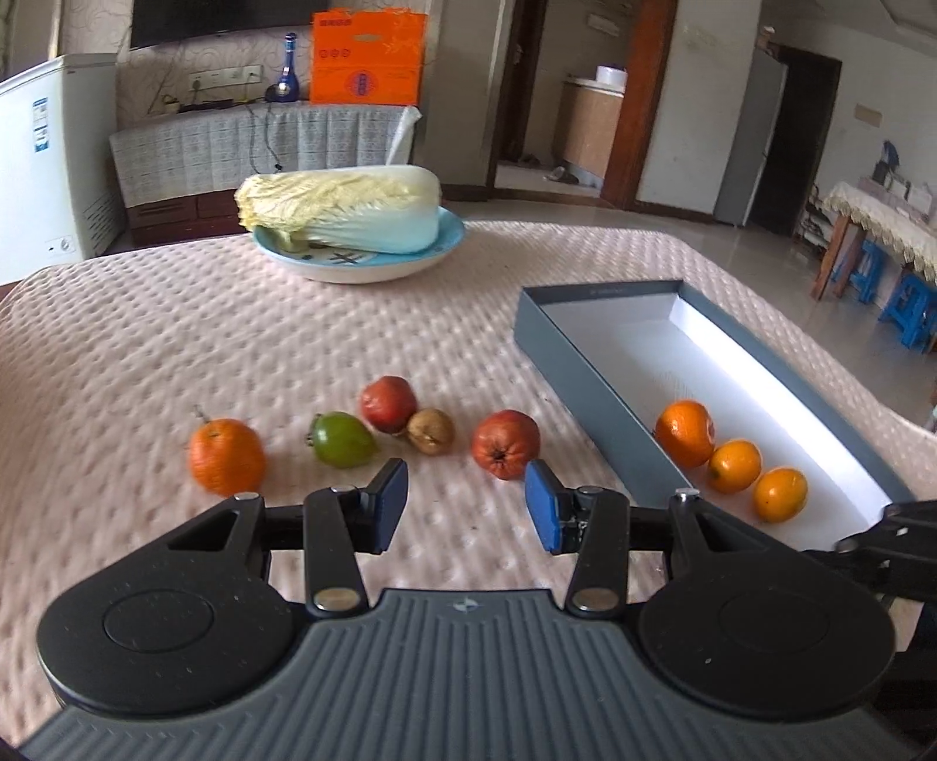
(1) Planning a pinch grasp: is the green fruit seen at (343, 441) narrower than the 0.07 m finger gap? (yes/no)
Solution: yes
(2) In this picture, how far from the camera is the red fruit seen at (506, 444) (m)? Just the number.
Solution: 0.204
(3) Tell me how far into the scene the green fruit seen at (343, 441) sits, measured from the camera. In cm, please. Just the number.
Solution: 20.1
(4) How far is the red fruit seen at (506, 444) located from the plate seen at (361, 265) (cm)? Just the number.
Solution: 18.9
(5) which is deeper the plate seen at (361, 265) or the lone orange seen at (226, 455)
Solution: plate
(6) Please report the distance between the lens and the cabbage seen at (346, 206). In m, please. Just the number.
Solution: 0.352
